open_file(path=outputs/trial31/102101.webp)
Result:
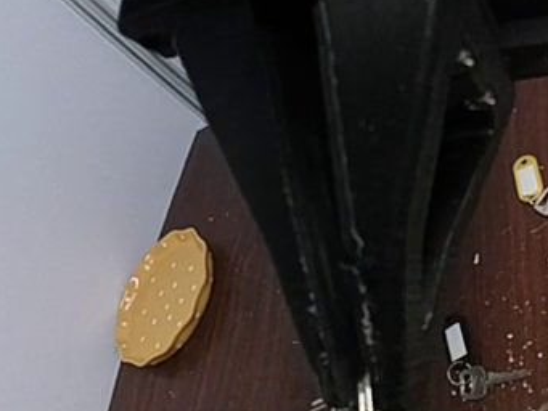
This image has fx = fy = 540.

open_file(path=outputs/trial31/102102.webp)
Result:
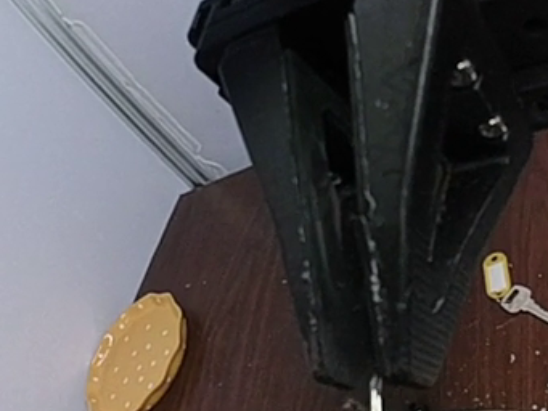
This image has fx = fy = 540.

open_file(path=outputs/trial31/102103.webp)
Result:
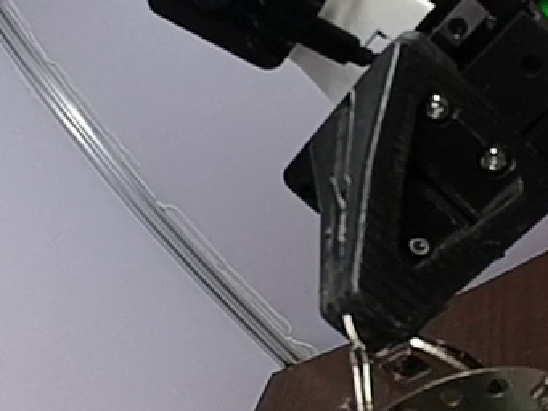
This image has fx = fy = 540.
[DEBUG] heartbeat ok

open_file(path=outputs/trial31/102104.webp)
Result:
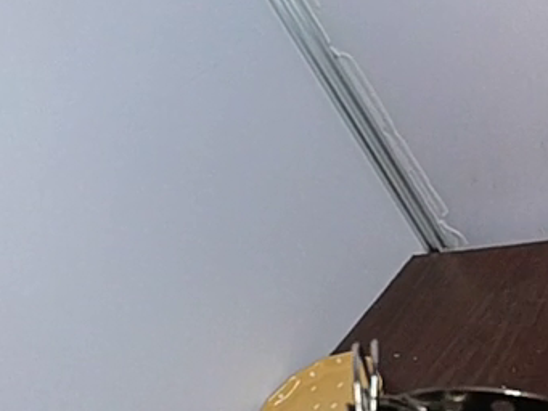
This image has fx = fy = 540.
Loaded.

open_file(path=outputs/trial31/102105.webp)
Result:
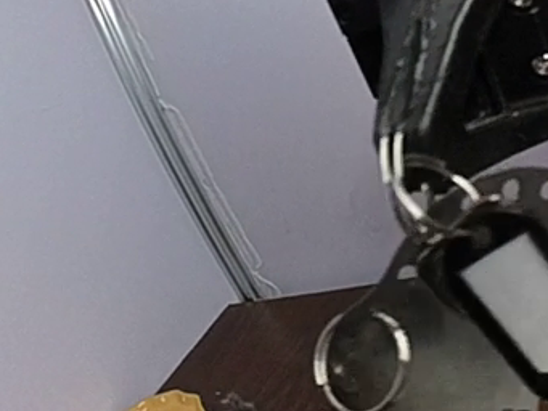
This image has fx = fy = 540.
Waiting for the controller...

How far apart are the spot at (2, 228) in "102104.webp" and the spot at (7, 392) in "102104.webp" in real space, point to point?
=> About 0.187 m, straight-line.
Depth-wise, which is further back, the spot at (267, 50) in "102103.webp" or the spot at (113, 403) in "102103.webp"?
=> The spot at (113, 403) in "102103.webp" sits farther back.
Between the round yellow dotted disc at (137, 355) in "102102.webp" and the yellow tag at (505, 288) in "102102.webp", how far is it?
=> 0.486 m or so.
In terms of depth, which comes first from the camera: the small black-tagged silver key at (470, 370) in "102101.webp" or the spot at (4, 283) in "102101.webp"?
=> The small black-tagged silver key at (470, 370) in "102101.webp", it seems.
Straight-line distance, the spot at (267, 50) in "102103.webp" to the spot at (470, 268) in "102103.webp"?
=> I'd say 0.089 m.
